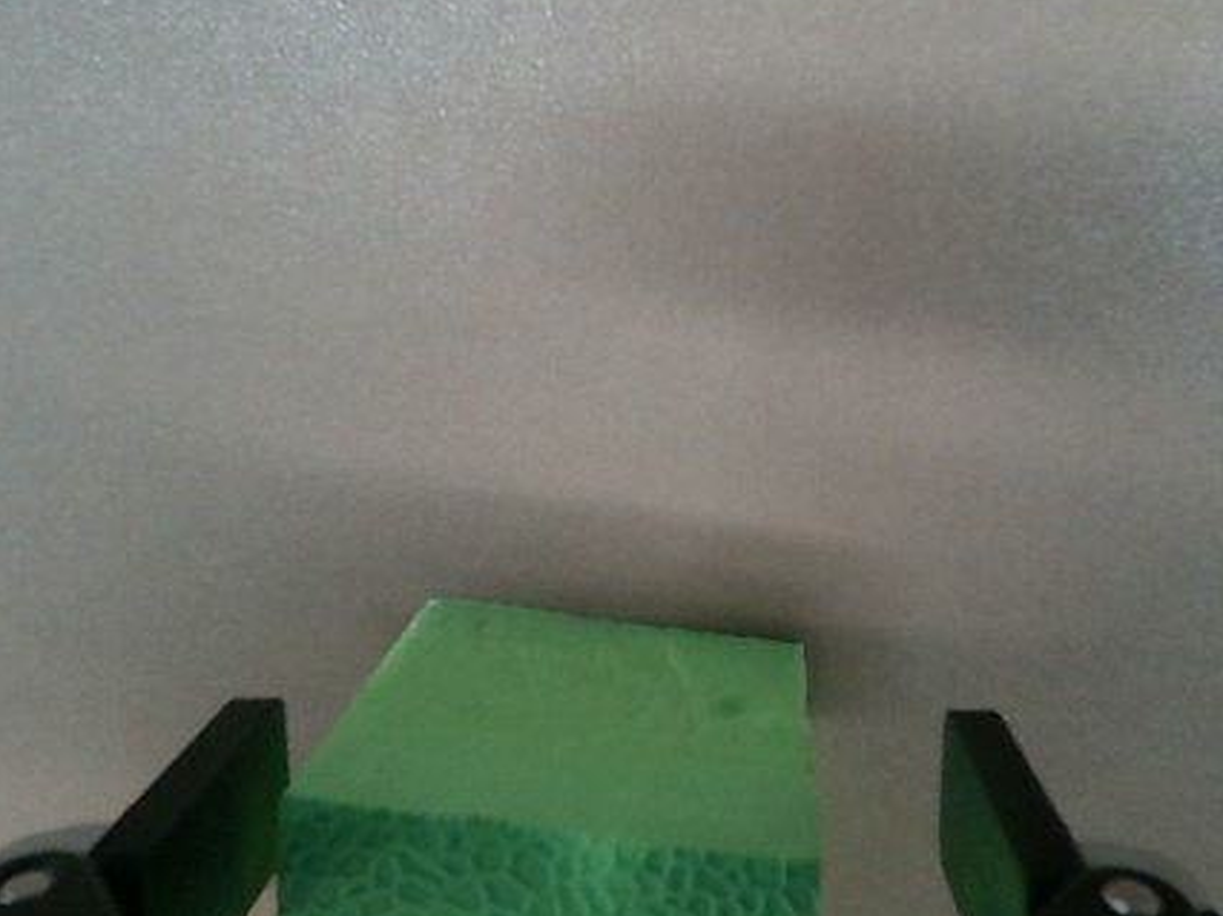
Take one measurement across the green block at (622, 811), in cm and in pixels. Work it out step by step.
True size ≈ 6.0 cm
Edge pixels: (285, 811), (816, 811)
Apparent size = 816 − 285 = 531 px
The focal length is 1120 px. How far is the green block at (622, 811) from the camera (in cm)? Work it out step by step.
Distance = focal length × true size / apparent size = 1120 × 6.0 / 531 = 12.7 cm
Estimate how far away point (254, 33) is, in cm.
16.3
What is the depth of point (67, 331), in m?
0.175
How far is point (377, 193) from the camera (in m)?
0.167
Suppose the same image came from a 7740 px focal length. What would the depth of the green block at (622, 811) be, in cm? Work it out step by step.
Distance = focal length × true size / apparent size = 7740 × 6.0 / 531 = 87.5 cm
